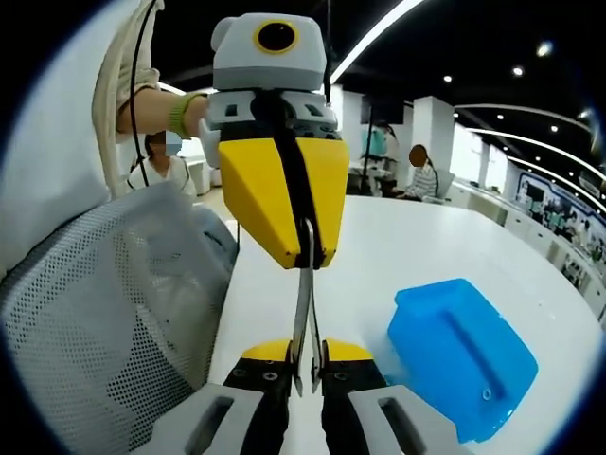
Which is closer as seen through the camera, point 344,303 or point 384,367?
point 384,367

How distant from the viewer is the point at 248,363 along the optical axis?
7.1cm

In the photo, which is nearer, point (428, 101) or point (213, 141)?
point (213, 141)

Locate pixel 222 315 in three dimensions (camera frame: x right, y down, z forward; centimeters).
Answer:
(-9.4, 8.2, 20.2)

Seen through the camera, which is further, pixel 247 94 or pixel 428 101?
pixel 428 101

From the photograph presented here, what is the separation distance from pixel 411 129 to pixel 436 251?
4.82 meters

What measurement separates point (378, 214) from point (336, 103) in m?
4.28

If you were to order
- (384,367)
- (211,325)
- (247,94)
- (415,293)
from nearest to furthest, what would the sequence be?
(247,94) → (384,367) → (415,293) → (211,325)

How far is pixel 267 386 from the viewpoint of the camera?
0.187 ft

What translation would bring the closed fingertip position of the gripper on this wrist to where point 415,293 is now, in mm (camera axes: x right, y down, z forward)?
(107, -11, 50)

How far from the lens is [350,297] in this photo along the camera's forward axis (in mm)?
244

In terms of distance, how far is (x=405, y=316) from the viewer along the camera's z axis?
159 millimetres

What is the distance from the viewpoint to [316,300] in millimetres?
238

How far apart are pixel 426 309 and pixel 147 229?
32.4 cm

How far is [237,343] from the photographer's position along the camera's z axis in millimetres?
171

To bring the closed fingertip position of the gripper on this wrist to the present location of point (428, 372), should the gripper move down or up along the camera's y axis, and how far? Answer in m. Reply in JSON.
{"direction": "down", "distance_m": 0.045}

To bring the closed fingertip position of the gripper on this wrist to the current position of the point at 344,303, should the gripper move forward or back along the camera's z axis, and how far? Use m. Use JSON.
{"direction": "forward", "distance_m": 0.108}

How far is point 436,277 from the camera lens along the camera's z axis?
284 millimetres

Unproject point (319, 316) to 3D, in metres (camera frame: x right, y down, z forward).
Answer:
(0.016, 0.082, 0.214)

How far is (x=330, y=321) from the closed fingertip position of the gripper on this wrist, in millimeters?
88

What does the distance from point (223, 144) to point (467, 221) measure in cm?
90.1

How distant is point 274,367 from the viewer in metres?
0.07

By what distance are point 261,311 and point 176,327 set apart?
0.324 feet

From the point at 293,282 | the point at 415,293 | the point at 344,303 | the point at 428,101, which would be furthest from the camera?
the point at 428,101

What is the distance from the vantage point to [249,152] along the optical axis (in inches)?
2.46

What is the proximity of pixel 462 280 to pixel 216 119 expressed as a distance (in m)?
0.28

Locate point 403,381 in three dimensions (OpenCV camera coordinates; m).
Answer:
(0.091, 0.128, 0.135)
